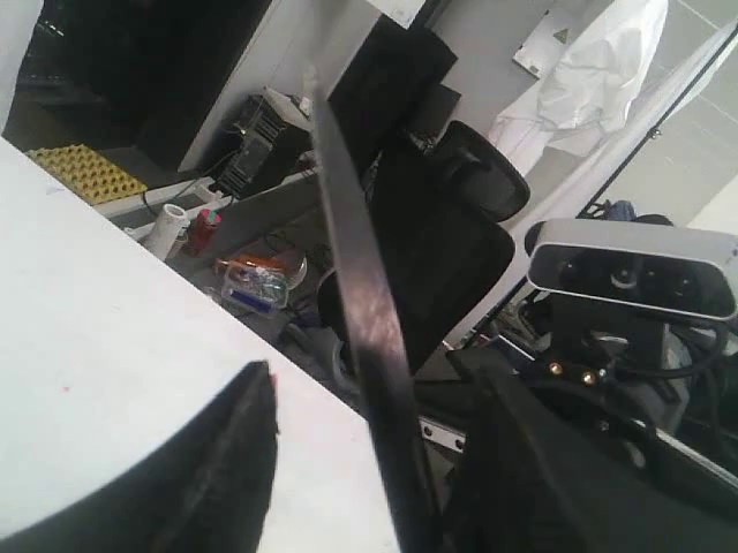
Along the optical axis, what's the offset from point [482, 393] to point [503, 146]?

About 222 cm further away.

Quick one: depth of point [66, 30]?

The camera is 258 cm from point [66, 30].

Say whether point [301, 524] sits closer to the lens than point [251, 53] does. True or false?

True.

Say the depth of point [206, 35].

249 cm or so.

Depth estimate for point [635, 90], please.

225 cm from the camera.

What's the 3D distance point [206, 35] to point [301, 524]?

My estimate is 237 cm.

I want to know how far point [482, 393] is from point [66, 30].

It comes to 301 cm.

